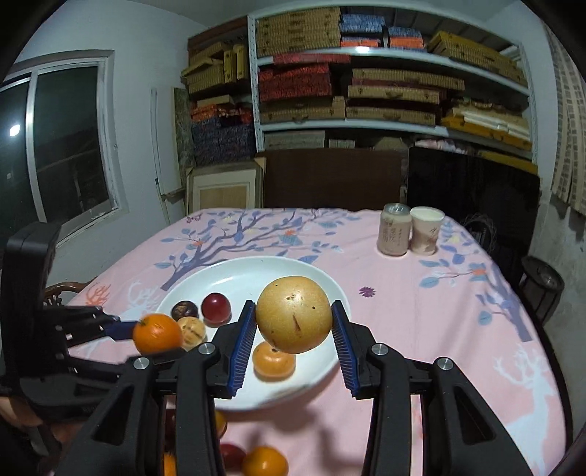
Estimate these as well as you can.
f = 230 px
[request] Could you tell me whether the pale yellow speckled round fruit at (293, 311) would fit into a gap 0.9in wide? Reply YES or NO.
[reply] NO
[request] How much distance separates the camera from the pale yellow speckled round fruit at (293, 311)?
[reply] That's 4.1in.
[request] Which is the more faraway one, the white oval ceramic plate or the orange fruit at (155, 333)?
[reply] The farther one is the white oval ceramic plate.
